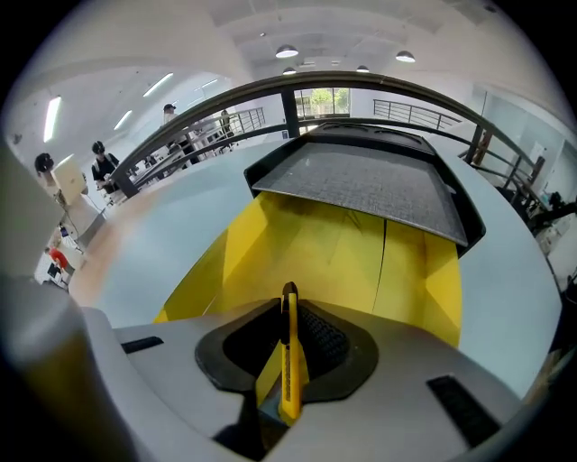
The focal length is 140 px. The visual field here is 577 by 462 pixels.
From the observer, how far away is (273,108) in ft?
16.688

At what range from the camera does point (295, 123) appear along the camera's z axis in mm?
567

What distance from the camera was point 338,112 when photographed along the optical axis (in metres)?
5.440

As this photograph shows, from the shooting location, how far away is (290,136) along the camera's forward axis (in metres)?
0.623

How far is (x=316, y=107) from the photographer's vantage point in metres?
5.389
